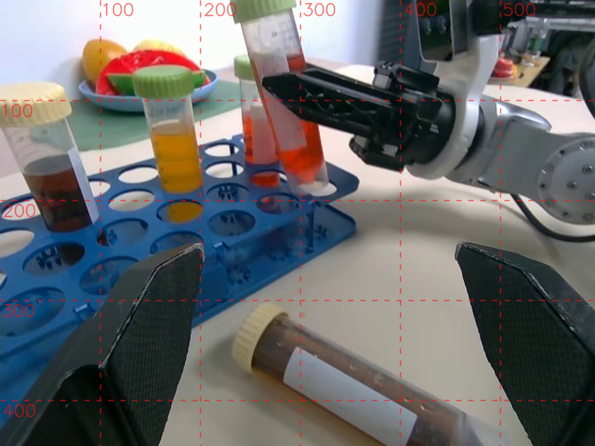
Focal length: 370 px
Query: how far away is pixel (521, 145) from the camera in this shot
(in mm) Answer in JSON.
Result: {"result_mm": 236}
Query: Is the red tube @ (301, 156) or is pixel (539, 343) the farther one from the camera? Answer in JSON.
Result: {"result": "red tube @ (301, 156)"}
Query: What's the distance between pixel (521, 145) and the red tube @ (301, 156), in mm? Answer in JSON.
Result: {"result_mm": 142}
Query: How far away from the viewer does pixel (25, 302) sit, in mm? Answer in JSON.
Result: {"result_mm": 174}
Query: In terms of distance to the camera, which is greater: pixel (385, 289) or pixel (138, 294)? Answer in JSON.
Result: {"result": "pixel (385, 289)"}
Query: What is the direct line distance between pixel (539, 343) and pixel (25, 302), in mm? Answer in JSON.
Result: {"result_mm": 205}
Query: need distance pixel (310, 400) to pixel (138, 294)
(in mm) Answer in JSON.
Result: {"result_mm": 131}
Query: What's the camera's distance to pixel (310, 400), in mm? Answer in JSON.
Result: {"result_mm": 173}
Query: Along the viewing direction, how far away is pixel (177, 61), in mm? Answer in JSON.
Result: {"result_mm": 549}
